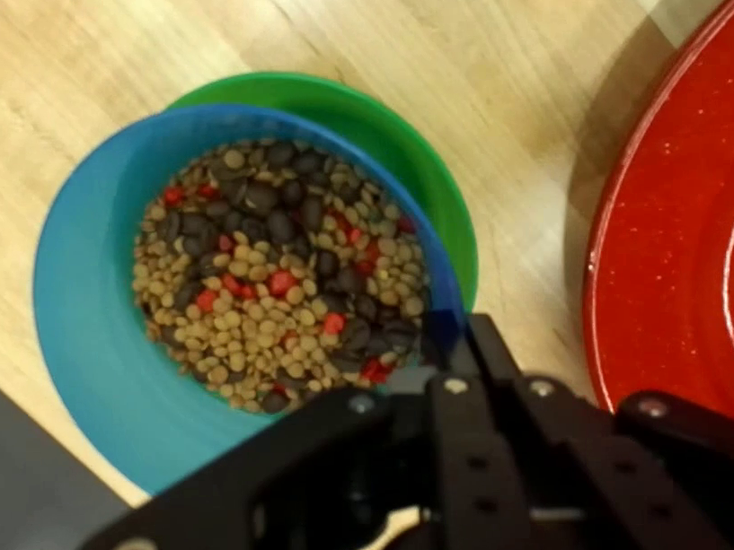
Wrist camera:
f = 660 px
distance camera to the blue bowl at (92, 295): 209 mm
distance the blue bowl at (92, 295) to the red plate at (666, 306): 190 mm
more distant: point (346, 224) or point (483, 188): point (483, 188)
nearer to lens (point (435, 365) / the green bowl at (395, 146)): point (435, 365)
